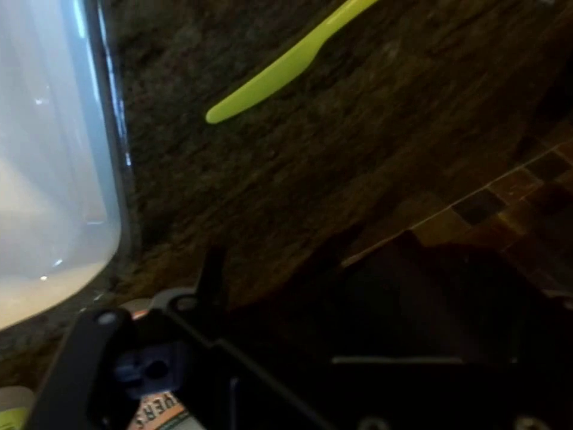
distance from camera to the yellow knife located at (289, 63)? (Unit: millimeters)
I'd say 266 mm.
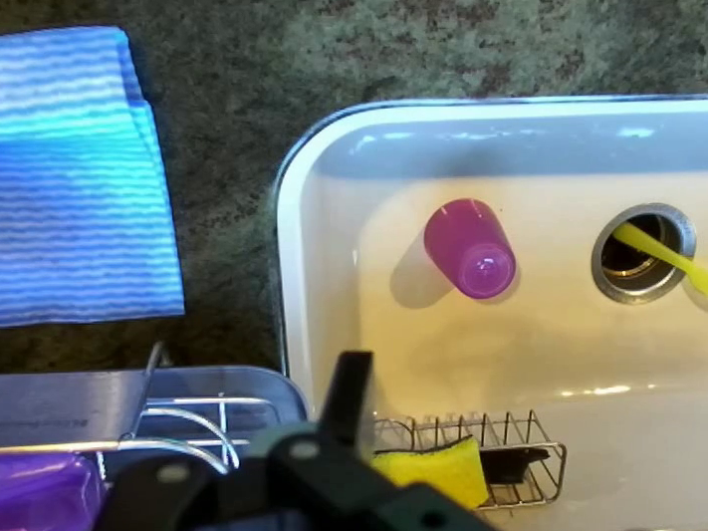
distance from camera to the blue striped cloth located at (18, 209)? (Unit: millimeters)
I'd say 443 mm.
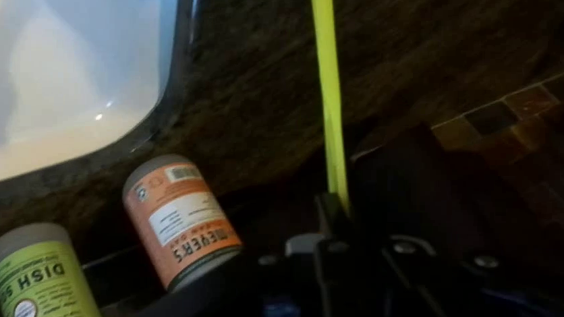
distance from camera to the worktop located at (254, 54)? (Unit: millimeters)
I'd say 374 mm.
